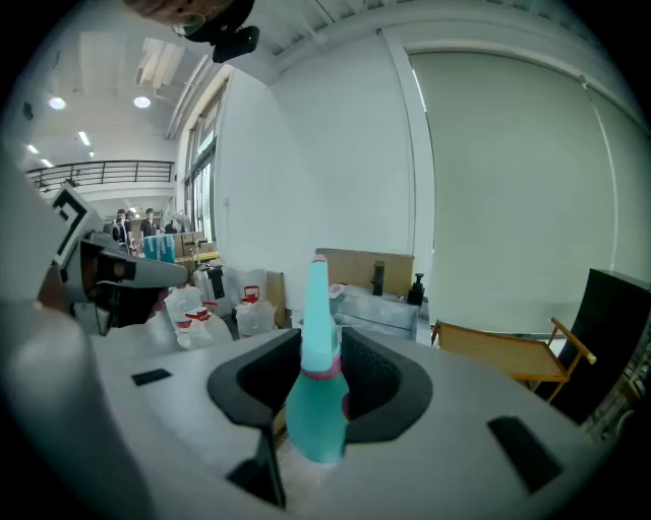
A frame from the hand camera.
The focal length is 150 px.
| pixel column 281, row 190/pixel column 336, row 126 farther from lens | Pixel column 281, row 190 |
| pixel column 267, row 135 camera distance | 109 centimeters |
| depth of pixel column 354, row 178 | 82 centimeters |
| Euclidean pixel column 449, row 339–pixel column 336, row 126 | 131 centimeters |
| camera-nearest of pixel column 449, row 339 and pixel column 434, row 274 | Pixel column 449, row 339 |
